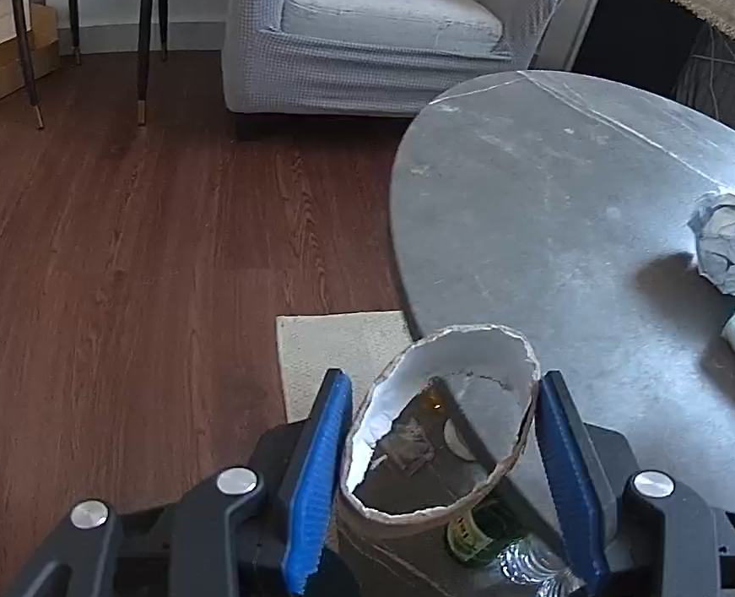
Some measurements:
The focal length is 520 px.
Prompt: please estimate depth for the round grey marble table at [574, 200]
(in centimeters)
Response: Around 25.5 cm.

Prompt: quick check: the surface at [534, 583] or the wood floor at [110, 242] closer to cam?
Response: The closer one is the surface at [534, 583].

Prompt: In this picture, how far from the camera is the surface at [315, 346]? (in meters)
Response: 0.807 m or so.

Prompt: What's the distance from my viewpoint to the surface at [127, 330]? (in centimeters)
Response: Roughly 76.5 cm from the viewpoint.

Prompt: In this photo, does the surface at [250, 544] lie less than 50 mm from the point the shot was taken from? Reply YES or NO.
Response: NO

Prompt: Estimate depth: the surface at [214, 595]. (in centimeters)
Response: Maybe 5.8 cm.

